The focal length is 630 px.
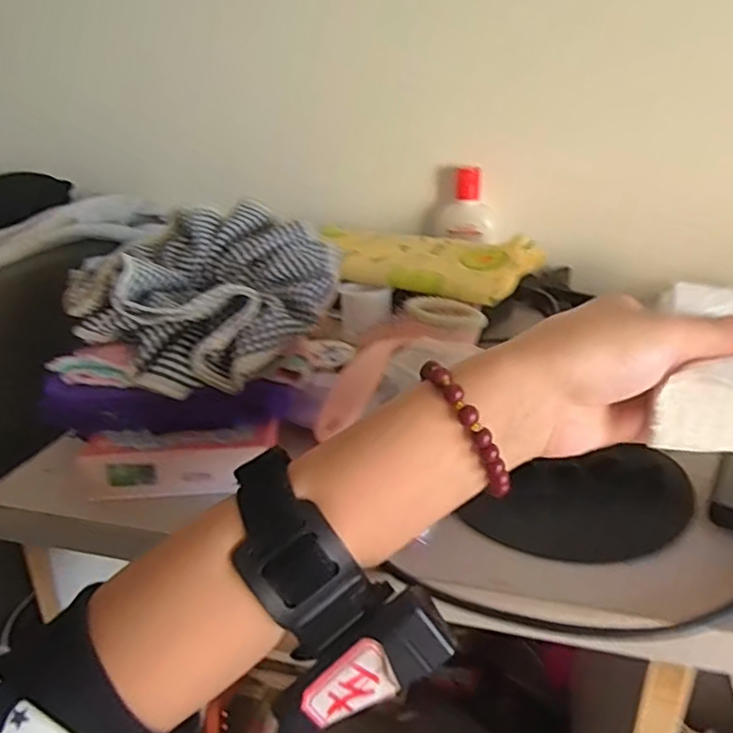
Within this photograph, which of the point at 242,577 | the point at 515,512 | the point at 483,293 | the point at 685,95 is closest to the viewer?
the point at 242,577

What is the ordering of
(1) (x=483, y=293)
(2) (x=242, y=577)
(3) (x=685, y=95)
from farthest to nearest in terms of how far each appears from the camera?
(3) (x=685, y=95)
(1) (x=483, y=293)
(2) (x=242, y=577)

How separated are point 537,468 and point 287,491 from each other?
0.15 m

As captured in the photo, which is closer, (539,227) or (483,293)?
(483,293)

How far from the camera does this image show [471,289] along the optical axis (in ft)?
1.62

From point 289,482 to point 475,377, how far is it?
8.0cm

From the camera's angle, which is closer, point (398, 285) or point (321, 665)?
point (321, 665)

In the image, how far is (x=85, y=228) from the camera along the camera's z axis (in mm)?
601

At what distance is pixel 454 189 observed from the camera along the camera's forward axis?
2.017ft

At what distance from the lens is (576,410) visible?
251 mm

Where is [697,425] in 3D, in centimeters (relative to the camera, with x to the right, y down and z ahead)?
(13.1, 2.3, 25.1)

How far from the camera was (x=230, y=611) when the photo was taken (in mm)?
224

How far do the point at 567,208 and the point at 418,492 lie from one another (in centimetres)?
50.7

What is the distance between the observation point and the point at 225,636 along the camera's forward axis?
0.738 feet

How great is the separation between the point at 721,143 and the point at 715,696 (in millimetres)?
584

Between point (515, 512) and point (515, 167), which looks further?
point (515, 167)

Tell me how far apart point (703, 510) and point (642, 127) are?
1.473 feet

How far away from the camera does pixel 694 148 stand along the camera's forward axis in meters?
0.61

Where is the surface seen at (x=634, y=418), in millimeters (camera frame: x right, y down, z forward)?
(119, 23, 280)

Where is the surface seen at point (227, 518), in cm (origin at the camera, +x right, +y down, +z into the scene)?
(-5.1, 5.6, 23.2)

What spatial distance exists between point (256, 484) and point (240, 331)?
0.11m

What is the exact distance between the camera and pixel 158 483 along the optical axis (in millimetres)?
340

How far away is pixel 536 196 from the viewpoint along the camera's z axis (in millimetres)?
668
